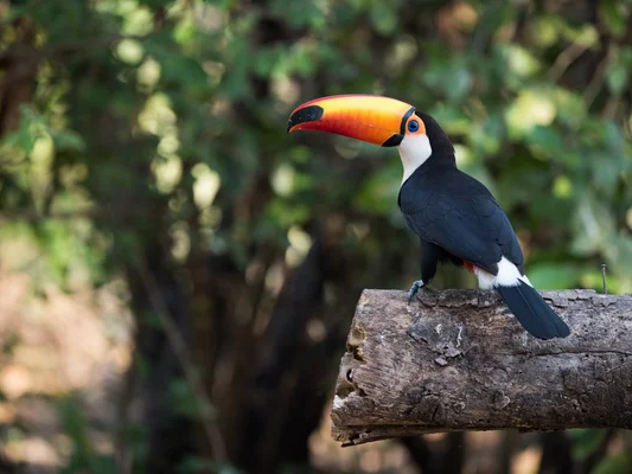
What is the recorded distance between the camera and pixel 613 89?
8.63 meters

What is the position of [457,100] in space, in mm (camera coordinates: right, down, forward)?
(652, -633, 8364)

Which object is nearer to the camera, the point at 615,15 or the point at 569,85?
the point at 615,15

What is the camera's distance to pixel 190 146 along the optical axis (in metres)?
8.91

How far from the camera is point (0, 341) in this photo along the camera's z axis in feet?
36.7

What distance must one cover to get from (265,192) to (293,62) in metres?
2.74

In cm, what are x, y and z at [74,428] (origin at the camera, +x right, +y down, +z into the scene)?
(-138, 110, 1037)

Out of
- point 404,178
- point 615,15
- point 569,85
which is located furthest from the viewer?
point 569,85

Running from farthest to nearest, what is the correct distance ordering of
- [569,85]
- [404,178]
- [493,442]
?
[493,442], [569,85], [404,178]

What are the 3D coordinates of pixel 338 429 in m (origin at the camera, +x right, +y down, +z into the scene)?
(0.06, 0.48, 4.52)

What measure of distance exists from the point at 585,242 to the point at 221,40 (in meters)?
2.46

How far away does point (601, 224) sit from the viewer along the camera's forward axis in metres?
7.76

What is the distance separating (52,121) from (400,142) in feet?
10.2

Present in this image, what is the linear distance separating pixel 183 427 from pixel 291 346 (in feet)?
3.10

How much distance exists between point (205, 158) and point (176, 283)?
3.39m

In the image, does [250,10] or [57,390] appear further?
[57,390]

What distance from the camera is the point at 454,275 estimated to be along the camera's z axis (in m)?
10.3

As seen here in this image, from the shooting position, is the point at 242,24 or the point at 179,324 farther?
the point at 179,324

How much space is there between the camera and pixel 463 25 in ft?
39.5

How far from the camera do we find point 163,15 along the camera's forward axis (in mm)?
8535

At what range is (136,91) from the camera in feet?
31.4

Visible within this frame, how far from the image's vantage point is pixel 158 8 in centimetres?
804

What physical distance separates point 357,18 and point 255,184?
1188 mm
